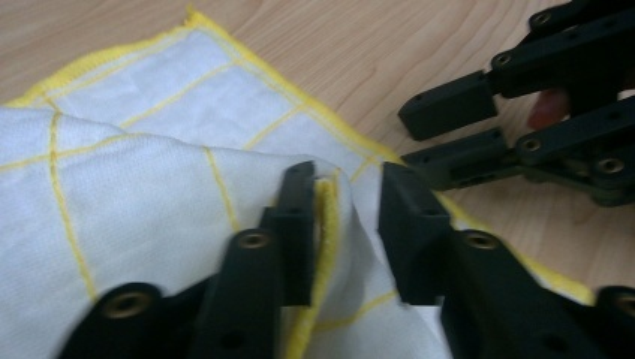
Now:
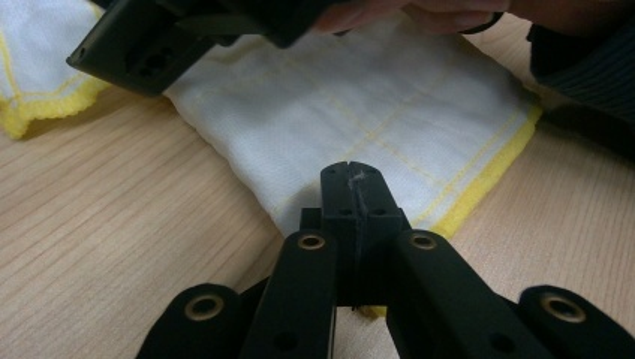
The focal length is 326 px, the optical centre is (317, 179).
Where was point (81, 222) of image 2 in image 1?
out of view
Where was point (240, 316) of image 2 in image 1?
on the gripper
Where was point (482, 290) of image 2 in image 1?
on the gripper
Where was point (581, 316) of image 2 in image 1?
on the gripper
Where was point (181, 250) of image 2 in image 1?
out of view
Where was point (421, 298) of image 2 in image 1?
on the gripper
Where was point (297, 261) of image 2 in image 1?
on the gripper
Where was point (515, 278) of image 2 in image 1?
out of view
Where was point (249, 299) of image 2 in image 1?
on the gripper
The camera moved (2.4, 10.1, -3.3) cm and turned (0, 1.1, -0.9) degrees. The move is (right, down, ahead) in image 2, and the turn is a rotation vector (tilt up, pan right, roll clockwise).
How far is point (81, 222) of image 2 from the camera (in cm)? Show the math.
Match in image 1: out of view, so can't triangulate
Depth ~ 10.5 cm
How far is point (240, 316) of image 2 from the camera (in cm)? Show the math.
Match in image 1: it moves with the camera, so can't triangulate
Depth ~ 5.4 cm
